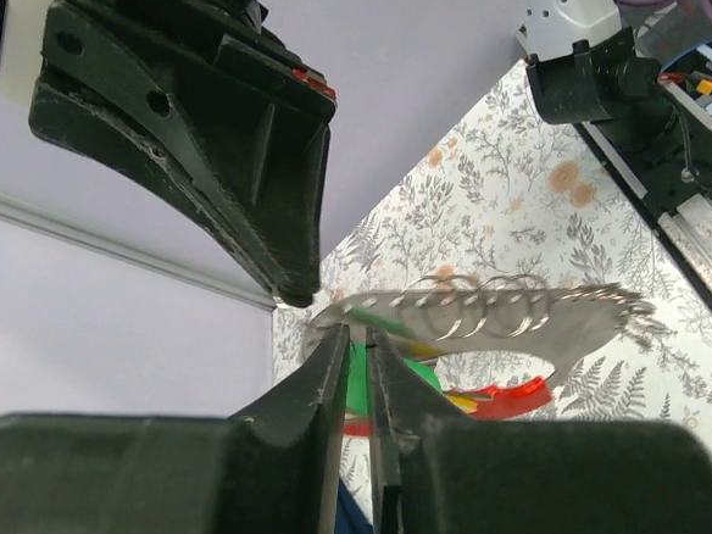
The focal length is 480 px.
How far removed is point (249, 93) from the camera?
18.1cm

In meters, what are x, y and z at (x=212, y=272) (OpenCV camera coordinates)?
(-0.308, 0.012, 1.022)

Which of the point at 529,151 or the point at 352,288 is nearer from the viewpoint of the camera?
the point at 529,151

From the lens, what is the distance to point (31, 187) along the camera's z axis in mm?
815

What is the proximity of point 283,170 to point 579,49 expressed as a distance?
32.9 centimetres

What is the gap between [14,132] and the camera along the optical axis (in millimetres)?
740

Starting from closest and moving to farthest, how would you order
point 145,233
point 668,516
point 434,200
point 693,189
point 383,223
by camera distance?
1. point 668,516
2. point 693,189
3. point 434,200
4. point 383,223
5. point 145,233

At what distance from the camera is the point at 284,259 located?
15.2cm

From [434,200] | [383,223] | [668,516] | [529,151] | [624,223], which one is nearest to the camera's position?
[668,516]

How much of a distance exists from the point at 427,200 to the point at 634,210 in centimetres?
32.9

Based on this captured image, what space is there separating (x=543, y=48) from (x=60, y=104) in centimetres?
39.2

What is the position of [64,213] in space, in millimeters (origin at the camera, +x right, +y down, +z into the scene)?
(-532, -96, 865)

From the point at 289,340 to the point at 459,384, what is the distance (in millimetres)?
471

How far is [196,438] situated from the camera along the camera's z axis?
0.114 feet

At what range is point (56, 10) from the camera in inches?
5.79

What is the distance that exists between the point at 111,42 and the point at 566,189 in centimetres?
50.7

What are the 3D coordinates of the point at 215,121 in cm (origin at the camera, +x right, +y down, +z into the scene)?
(-5.3, -5.4, 17.8)

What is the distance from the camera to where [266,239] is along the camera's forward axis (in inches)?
5.99

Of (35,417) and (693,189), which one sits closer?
(35,417)

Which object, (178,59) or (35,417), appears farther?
(178,59)

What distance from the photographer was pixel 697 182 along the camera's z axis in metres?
0.417

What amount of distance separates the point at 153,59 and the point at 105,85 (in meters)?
0.019

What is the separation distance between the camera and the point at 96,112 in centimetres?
16.5
